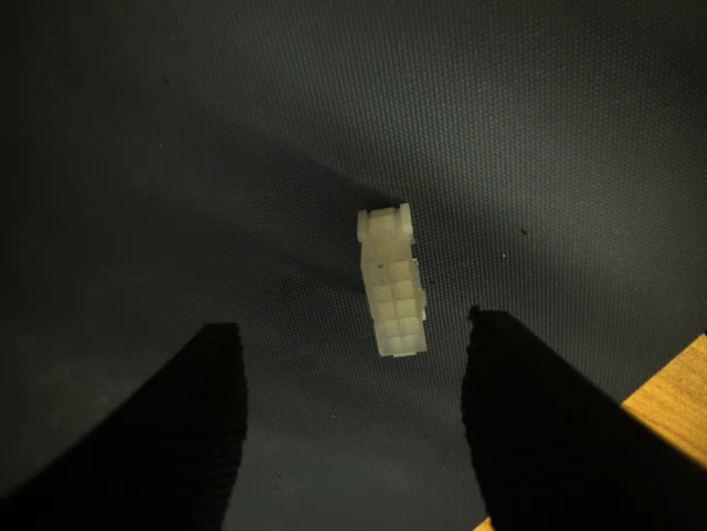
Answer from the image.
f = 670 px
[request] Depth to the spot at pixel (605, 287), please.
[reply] It's about 16.5 cm away.
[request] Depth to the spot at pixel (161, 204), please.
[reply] It's about 15.9 cm away.
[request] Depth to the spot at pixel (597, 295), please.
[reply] It's about 16.6 cm away.
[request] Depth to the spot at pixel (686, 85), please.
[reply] It's about 14.2 cm away.
